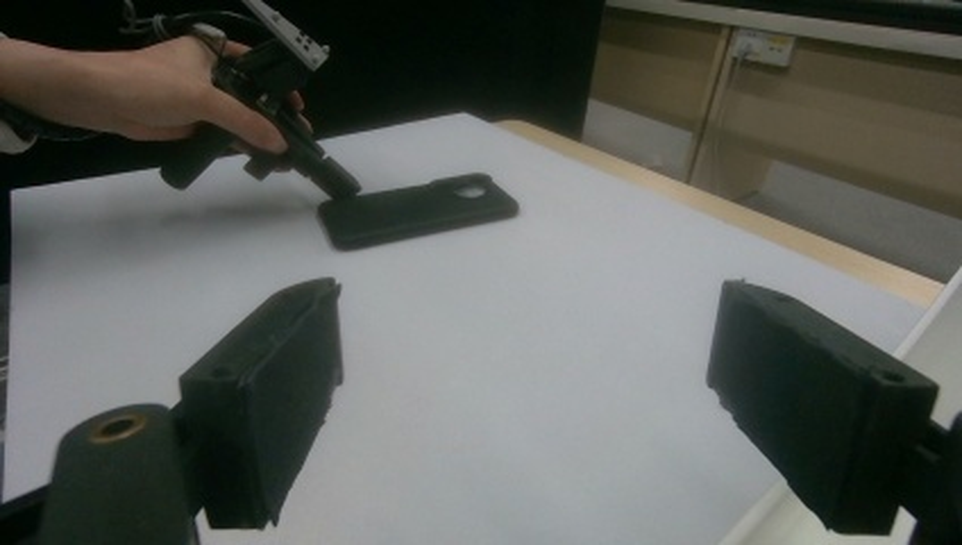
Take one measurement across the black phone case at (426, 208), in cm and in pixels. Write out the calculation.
True size ≈ 16.2 cm
Edges: (326, 228), (504, 193)
Size in the image = √((504 − 326)² + (228 − 193)²) = 181 px
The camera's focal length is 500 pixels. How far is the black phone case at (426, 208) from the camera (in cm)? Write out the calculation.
Distance from the camera = focal length × true size ÷ size in the image = 500 × 16.2 ÷ 181 = 44.8 cm
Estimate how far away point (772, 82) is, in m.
1.473
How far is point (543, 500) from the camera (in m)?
0.214
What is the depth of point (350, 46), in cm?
122.6
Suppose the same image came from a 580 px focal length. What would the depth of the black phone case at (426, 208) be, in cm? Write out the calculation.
Distance from the camera = focal length × true size ÷ size in the image = 580 × 16.2 ÷ 181 = 51.9 cm
